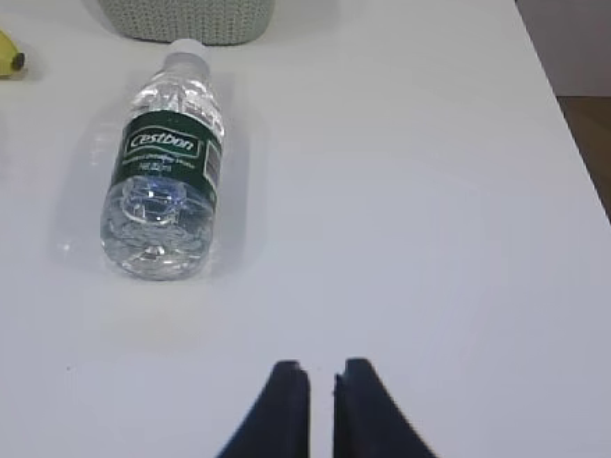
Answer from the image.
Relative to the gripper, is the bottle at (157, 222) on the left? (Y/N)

Y

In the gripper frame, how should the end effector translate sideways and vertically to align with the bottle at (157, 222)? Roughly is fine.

3 inches to the left, 3 inches down

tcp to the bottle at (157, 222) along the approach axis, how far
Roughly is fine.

9 inches

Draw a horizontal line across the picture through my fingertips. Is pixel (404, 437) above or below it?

below

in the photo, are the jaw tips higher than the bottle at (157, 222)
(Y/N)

N

